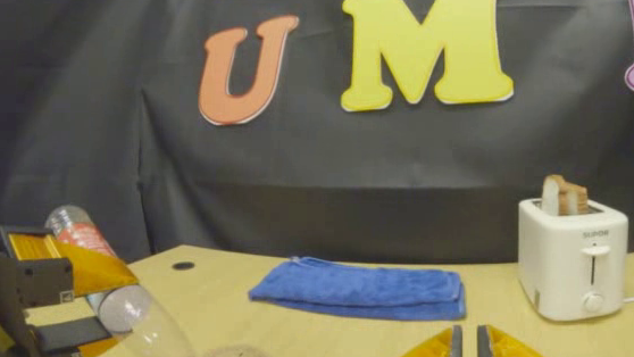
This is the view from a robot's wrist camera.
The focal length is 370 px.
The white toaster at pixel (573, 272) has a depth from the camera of 13in.
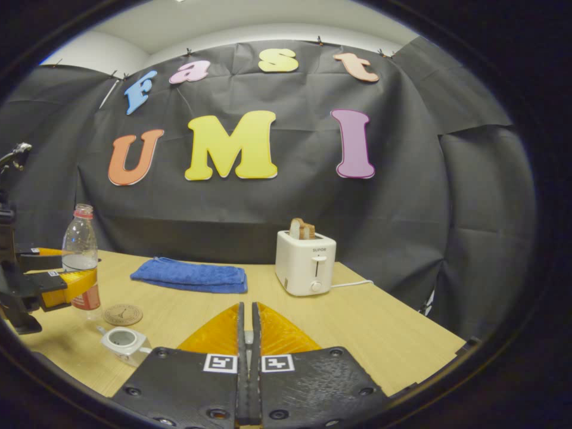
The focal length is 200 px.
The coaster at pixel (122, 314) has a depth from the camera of 9in.
